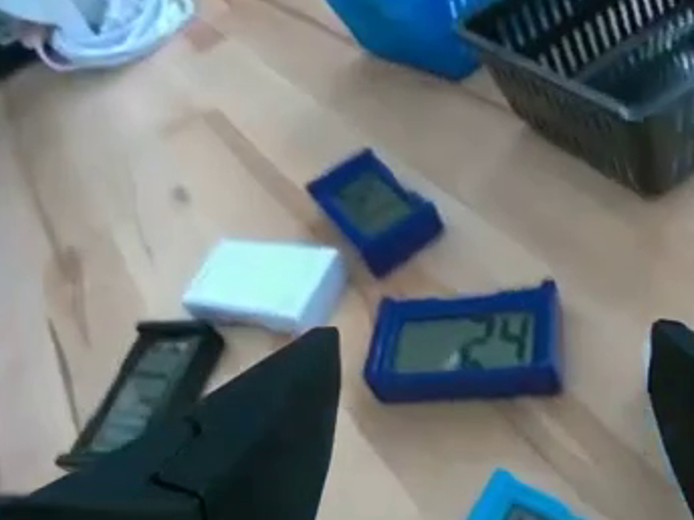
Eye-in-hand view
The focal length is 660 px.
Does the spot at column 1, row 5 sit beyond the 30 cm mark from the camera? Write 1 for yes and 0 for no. 1
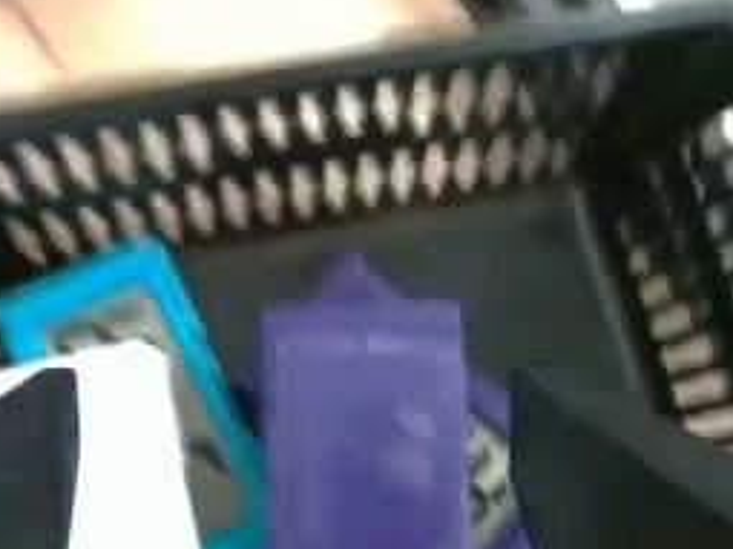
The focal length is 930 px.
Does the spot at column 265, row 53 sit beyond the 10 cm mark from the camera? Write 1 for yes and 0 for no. 1
